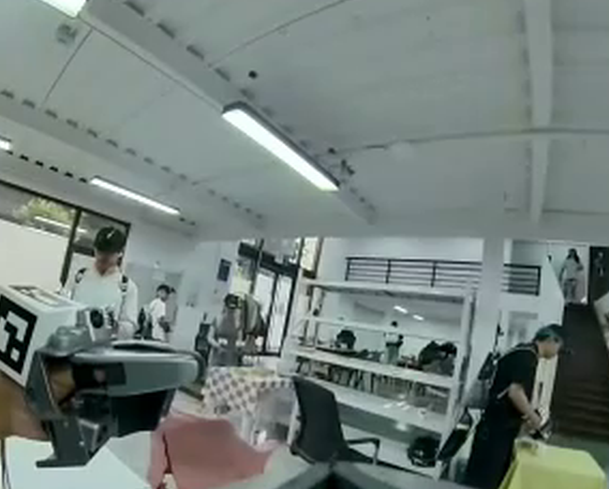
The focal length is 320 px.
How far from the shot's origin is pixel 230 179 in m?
4.03

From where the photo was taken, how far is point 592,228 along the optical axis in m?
2.58

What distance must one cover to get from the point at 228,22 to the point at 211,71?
452 mm

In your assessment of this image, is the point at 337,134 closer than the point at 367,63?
No

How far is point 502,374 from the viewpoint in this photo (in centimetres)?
174.0

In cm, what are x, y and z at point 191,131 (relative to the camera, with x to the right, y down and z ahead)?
(-106.0, -108.5, 305.3)

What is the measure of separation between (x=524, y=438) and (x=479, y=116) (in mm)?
2391

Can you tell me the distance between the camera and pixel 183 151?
346.3 centimetres

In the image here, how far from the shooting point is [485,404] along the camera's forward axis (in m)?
1.74

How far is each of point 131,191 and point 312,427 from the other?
12.378 ft

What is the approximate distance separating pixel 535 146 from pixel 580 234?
1527mm

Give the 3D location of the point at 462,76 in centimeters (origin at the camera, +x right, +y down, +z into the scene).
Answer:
(89.1, -101.8, 174.4)

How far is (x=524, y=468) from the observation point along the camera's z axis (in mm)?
1470

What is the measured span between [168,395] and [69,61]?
2.91m

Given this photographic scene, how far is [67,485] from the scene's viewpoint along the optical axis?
1.937 feet

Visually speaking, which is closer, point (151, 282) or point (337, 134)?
point (337, 134)

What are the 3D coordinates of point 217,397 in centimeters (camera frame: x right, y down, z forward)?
(-85.4, 143.2, 283.2)

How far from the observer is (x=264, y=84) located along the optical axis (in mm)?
2221

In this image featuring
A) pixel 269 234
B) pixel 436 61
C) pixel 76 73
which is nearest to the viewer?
pixel 436 61

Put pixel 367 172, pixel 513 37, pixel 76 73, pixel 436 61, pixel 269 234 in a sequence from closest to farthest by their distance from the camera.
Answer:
1. pixel 513 37
2. pixel 436 61
3. pixel 76 73
4. pixel 367 172
5. pixel 269 234

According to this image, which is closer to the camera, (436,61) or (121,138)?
(436,61)

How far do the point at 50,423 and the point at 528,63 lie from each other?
87.39 inches

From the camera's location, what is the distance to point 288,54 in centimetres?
191.4
